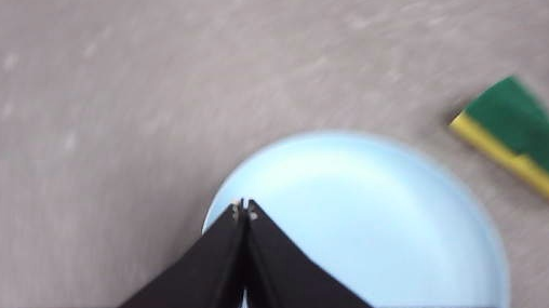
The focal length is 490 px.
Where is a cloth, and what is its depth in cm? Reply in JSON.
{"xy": [522, 138], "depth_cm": 40.4}
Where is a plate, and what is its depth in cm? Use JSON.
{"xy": [380, 236], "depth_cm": 37.0}
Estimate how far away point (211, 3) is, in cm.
58.2
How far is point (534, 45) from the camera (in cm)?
50.7
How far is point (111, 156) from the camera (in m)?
0.439
